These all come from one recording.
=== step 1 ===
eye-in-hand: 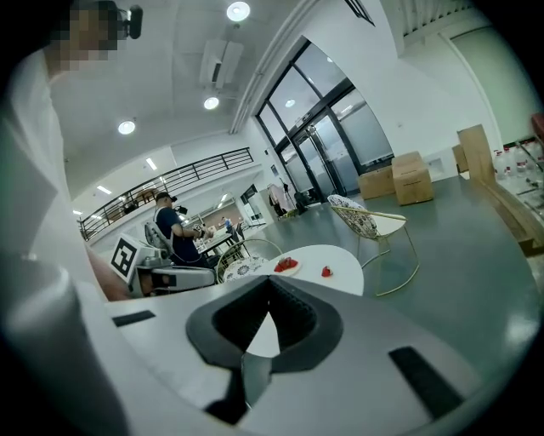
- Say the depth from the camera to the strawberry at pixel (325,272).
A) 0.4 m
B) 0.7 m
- A
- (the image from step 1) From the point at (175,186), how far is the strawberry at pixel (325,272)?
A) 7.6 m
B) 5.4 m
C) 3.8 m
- B
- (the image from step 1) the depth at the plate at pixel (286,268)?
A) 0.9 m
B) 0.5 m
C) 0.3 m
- B
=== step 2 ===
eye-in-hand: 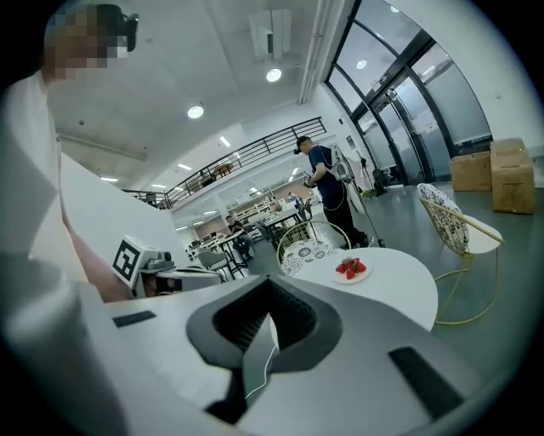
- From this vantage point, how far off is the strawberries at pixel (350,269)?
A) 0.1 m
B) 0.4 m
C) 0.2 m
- B
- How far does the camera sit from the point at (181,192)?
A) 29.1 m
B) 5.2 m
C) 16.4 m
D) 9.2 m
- B
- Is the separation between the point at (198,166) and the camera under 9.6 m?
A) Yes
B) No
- A
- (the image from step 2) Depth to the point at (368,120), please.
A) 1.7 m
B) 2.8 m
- B
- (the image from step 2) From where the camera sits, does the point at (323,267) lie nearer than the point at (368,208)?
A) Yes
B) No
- A
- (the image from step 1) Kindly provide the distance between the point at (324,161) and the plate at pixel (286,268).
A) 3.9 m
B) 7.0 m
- A
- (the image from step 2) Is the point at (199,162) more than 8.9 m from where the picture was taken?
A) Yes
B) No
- B
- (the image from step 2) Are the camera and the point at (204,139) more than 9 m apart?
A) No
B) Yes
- A
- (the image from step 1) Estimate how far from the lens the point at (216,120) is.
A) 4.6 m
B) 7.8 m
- A
